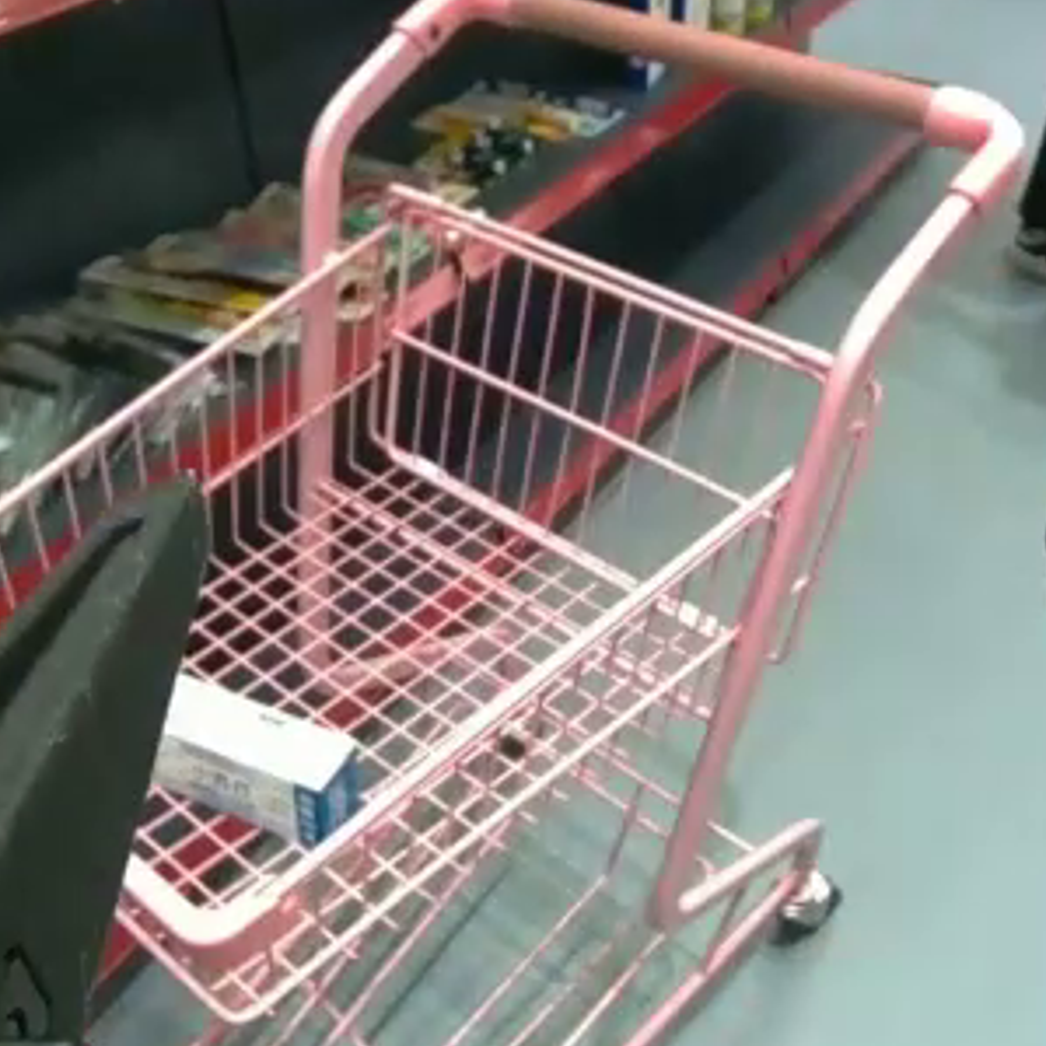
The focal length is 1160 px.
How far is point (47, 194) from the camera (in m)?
1.136
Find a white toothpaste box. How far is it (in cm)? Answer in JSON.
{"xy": [253, 760], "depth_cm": 60.2}
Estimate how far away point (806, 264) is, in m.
2.056
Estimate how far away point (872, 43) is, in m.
2.749
